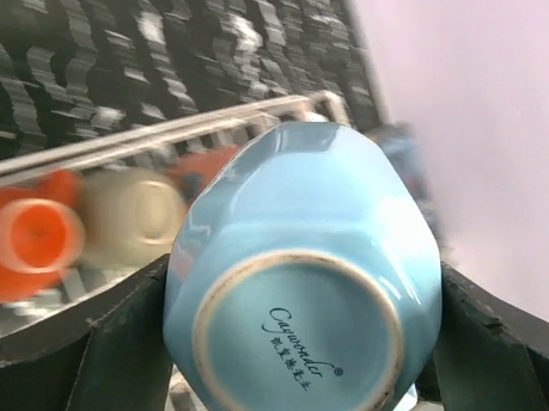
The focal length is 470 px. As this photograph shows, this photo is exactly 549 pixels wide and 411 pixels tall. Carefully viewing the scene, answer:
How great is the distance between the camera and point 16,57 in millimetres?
348

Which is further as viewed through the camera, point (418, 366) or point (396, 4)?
point (396, 4)

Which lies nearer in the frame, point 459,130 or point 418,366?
point 418,366

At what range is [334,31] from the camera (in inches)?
25.90

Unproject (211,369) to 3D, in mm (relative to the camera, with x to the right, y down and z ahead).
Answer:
(-14, 37, 106)

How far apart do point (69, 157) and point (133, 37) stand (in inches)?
5.04

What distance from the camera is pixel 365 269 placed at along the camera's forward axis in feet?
0.32

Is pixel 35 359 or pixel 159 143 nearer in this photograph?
pixel 35 359

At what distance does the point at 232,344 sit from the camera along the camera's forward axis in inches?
4.10

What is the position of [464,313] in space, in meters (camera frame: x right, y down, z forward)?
(0.044, 0.025, 0.103)

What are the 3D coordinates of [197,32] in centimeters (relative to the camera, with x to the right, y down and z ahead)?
(-7.6, -17.4, 47.5)

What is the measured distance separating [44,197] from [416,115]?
644 mm

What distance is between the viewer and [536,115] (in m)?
0.66

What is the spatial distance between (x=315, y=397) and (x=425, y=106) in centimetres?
72.6

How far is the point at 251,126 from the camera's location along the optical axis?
0.51 m

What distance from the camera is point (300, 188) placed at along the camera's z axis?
11.3 centimetres

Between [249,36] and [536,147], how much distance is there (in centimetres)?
45.7

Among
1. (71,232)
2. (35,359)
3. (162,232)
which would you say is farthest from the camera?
(162,232)

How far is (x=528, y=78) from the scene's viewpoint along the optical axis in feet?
2.12

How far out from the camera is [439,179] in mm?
783

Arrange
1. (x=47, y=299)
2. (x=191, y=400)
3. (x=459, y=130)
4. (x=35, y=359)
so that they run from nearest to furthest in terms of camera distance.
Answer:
(x=35, y=359)
(x=47, y=299)
(x=191, y=400)
(x=459, y=130)

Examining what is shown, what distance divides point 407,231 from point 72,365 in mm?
77

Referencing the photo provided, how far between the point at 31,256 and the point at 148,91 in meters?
0.22
